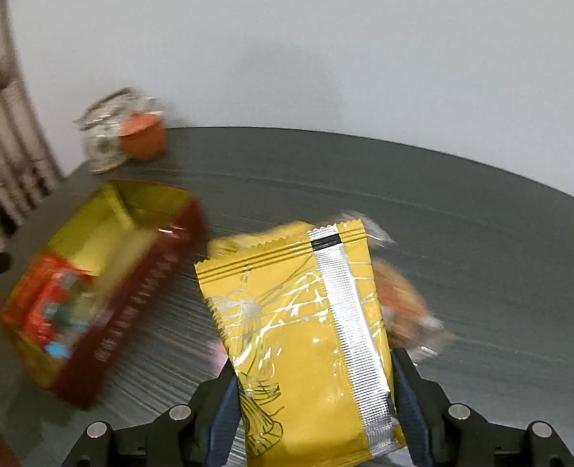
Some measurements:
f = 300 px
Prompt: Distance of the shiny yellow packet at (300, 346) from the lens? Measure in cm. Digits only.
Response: 10.4

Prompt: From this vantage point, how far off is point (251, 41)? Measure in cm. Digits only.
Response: 40.4

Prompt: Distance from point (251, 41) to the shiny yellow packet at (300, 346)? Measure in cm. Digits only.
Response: 46.4

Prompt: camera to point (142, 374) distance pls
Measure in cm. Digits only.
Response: 20.5

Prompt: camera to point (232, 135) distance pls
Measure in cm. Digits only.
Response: 49.8

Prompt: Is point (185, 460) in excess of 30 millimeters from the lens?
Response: yes

